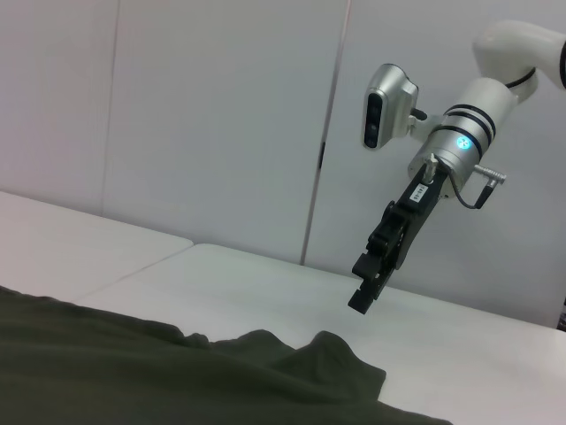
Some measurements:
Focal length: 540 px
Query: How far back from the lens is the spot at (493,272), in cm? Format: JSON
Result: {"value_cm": 78}
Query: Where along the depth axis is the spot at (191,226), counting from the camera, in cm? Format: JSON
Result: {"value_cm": 91}
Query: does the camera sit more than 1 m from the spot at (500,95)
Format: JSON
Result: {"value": false}
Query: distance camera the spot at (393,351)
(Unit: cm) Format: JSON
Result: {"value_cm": 60}
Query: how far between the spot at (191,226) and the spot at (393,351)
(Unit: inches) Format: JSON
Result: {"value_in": 17}
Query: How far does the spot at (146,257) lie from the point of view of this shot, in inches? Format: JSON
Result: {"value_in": 31}
